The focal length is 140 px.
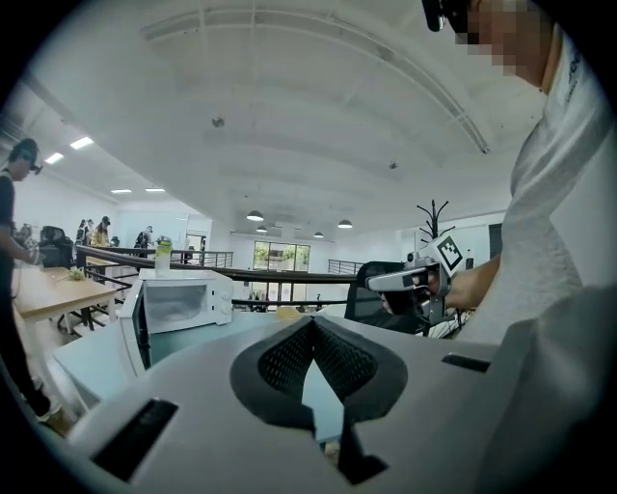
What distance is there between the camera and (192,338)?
46.6 centimetres

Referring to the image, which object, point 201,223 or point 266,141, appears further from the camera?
point 201,223

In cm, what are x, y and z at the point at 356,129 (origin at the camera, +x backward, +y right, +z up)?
(-225.2, 87.9, 218.8)

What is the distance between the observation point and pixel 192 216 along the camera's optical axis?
4630mm

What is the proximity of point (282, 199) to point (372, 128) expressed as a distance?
13.062 feet

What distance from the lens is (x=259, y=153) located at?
10.259 ft

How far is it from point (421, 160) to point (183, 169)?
205.49 inches

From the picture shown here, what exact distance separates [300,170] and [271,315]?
3.86m

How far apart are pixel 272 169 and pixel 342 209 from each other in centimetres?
327.3

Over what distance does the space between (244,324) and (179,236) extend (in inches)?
223.42

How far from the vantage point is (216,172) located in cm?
353.5

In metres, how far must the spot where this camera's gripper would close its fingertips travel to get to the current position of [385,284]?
0.17

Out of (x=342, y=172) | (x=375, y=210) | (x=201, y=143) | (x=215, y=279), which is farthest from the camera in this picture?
(x=375, y=210)

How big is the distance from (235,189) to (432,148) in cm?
578.6

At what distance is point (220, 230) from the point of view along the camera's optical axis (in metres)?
5.43

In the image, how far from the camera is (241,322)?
28.09 inches

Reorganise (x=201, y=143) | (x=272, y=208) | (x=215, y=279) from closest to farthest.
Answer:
(x=215, y=279) → (x=201, y=143) → (x=272, y=208)

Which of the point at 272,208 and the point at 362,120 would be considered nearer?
the point at 362,120

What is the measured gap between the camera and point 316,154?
10.327 feet

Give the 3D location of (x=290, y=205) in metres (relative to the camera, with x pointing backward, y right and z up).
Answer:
(-5.955, -0.791, 1.664)

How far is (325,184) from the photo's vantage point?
4.42 meters

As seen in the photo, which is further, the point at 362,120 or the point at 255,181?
the point at 255,181

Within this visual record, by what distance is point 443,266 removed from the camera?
20.0 centimetres

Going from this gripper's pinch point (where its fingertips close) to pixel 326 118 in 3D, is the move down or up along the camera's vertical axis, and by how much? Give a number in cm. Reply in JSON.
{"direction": "up", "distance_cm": 230.9}

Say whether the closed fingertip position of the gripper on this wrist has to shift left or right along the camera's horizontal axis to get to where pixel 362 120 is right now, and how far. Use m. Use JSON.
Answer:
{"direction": "right", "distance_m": 0.911}

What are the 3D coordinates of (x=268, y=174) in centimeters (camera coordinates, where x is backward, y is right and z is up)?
(-396.9, -121.2, 211.5)

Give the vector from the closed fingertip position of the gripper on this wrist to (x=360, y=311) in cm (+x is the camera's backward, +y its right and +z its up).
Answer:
(-71.9, 30.4, -35.2)
